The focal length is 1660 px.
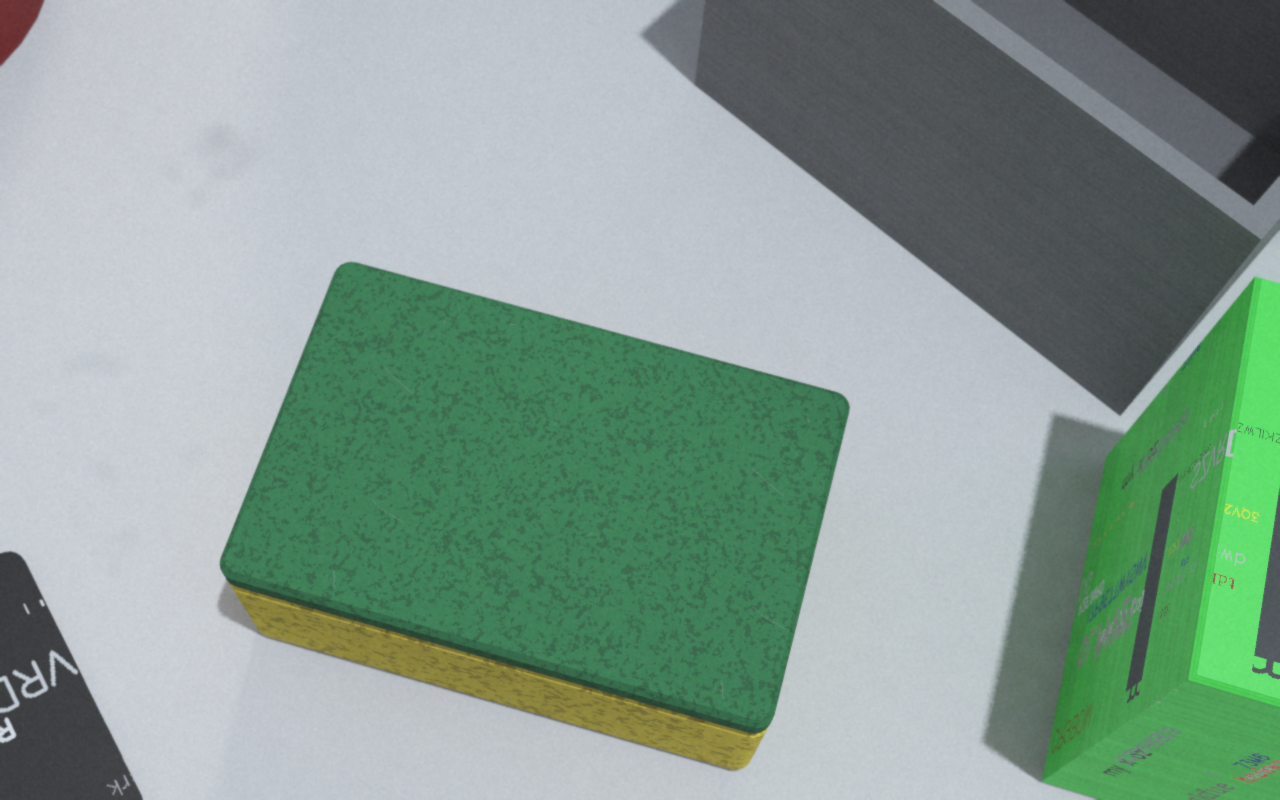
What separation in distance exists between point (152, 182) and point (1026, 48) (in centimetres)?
16.8

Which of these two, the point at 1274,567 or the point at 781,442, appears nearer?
the point at 1274,567

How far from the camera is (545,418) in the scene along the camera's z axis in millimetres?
268

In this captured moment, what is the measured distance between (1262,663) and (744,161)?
0.152 meters

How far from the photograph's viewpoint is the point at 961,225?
30.4 centimetres

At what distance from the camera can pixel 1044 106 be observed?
10.34 inches

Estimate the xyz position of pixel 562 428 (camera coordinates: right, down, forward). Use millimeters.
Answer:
(-12, 5, 267)

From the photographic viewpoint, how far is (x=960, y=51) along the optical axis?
0.268 m

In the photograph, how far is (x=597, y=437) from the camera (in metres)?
0.267

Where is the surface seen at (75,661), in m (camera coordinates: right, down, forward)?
(-0.097, 0.045, 0.285)

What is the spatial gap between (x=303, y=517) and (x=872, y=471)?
106 mm

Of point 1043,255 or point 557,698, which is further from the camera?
point 1043,255

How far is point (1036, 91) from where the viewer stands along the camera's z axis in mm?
261

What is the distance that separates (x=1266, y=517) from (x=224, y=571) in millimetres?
152

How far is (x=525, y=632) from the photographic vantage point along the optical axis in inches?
9.98

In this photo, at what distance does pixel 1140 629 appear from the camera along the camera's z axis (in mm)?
248
